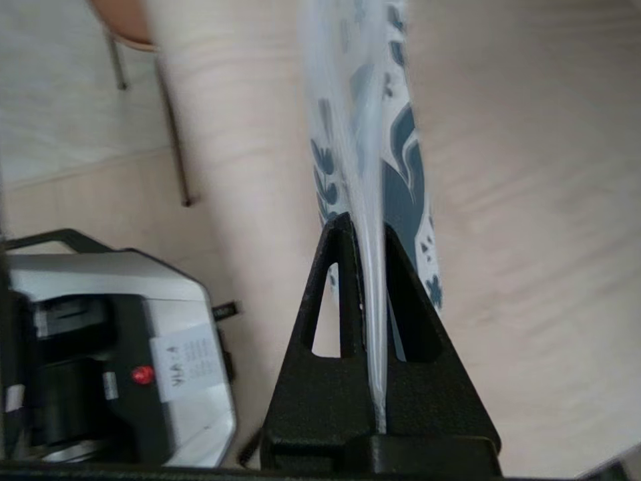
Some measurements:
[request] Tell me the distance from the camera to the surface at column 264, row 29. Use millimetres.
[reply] 284 millimeters
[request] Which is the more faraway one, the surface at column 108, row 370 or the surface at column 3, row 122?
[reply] The surface at column 3, row 122
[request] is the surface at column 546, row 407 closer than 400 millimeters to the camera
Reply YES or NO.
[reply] YES
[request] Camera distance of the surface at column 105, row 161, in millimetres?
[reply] 1111 millimeters
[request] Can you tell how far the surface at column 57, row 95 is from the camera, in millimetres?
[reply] 1179 millimeters
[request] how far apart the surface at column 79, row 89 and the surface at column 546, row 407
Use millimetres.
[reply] 1357 millimeters
